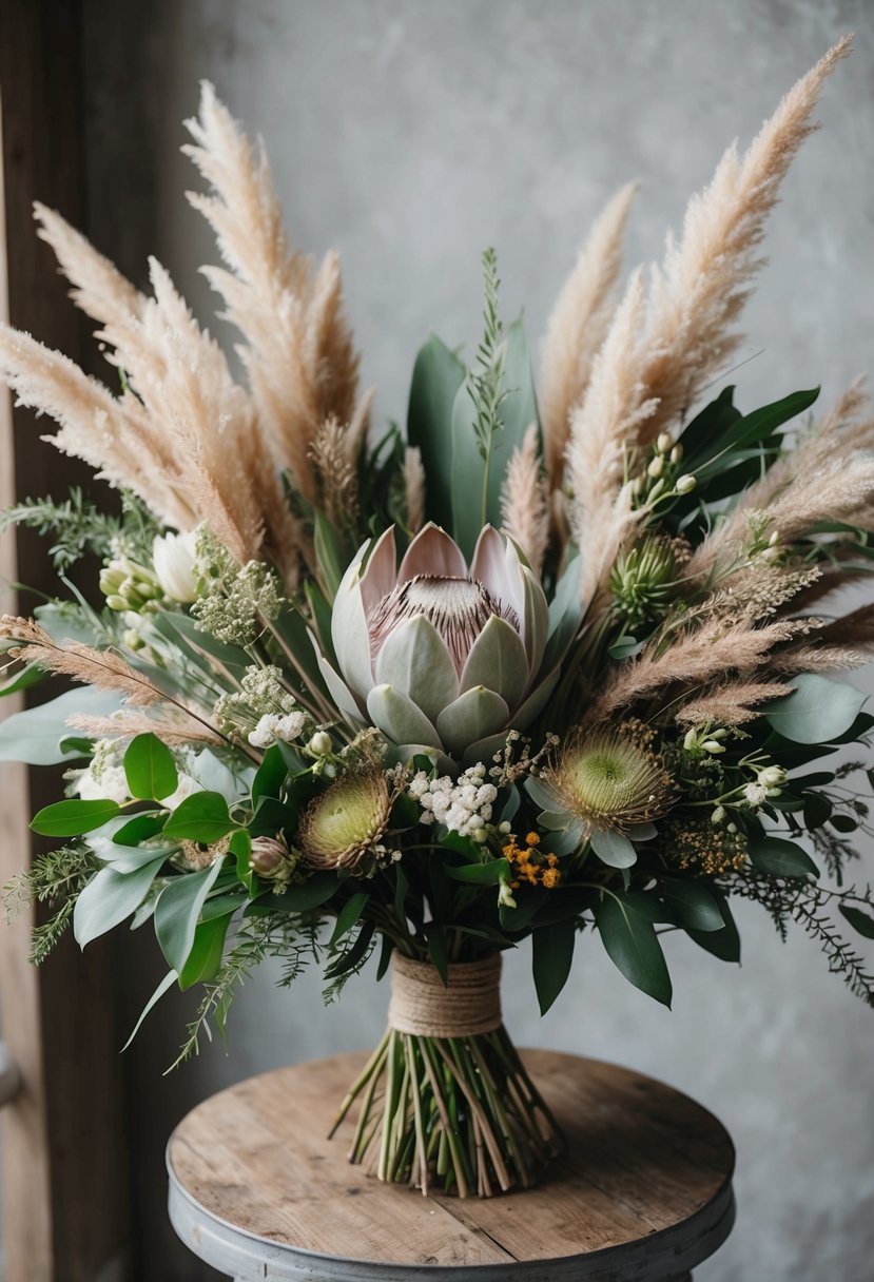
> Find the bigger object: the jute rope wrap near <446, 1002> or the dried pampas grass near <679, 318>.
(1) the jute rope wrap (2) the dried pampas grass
2
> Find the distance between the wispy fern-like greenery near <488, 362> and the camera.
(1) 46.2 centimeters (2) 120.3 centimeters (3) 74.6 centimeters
2
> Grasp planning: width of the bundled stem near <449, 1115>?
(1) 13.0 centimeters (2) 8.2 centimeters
1
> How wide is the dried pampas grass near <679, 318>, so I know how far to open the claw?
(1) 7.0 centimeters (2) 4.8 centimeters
1
